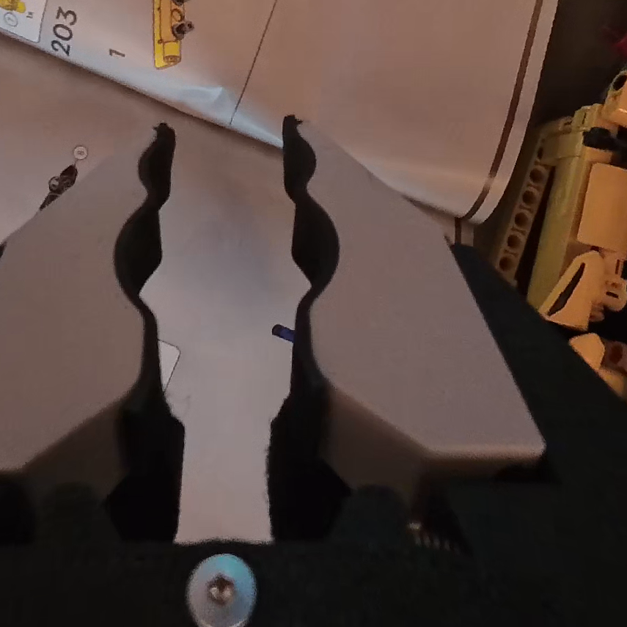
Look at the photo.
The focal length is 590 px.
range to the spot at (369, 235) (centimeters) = 9.8
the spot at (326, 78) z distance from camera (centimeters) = 18.0
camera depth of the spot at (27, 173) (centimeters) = 16.3
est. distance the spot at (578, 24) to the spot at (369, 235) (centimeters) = 16.7
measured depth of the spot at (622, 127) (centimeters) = 17.9
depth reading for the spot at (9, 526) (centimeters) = 6.3
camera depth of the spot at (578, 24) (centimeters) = 20.8
